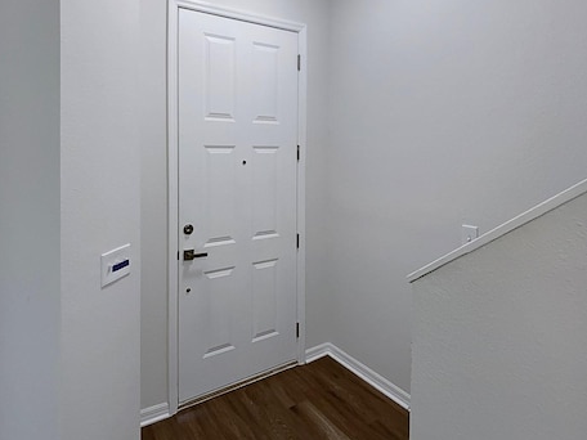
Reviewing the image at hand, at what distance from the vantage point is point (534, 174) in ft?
5.87

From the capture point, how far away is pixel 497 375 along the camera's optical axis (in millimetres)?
839

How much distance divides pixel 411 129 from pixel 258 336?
159cm

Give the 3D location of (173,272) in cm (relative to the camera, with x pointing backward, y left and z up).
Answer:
(-222, 69, -30)

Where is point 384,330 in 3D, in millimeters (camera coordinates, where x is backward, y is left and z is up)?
(-2508, -560, -691)

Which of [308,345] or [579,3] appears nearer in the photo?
[579,3]

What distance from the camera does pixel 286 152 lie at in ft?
8.77

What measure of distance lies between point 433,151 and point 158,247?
1.58 metres

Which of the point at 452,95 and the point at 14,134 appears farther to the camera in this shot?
the point at 452,95

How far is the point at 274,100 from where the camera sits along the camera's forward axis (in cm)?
259

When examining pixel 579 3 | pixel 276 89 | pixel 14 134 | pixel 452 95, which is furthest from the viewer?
pixel 276 89

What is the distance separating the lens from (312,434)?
207cm

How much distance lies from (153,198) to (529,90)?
1.85m

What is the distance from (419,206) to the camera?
230 centimetres

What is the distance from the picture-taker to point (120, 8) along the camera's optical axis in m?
1.39

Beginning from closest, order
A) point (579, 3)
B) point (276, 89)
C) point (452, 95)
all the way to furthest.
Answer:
point (579, 3) → point (452, 95) → point (276, 89)

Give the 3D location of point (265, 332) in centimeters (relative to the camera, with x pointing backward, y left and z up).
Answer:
(-265, 19, -76)

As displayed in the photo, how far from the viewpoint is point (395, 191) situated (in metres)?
2.44

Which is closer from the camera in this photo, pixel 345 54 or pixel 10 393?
pixel 10 393

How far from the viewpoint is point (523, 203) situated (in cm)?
183

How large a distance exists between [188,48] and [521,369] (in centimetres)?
215

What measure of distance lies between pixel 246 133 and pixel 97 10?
1.28 metres

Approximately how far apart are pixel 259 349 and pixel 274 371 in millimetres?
216
